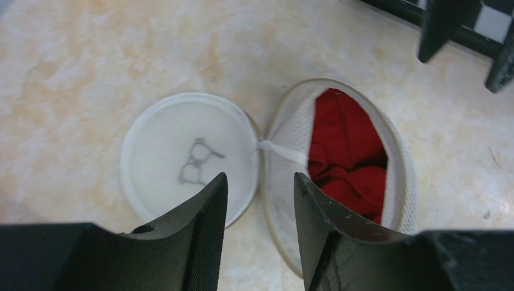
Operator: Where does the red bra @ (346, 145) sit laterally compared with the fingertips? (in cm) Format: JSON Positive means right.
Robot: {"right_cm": 8.0}
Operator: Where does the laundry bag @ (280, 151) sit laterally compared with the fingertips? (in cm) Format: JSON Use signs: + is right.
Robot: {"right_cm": 1.8}
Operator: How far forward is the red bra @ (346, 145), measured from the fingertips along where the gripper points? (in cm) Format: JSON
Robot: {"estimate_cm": 7.7}
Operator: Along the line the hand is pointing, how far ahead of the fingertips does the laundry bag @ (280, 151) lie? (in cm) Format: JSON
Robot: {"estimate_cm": 7.4}
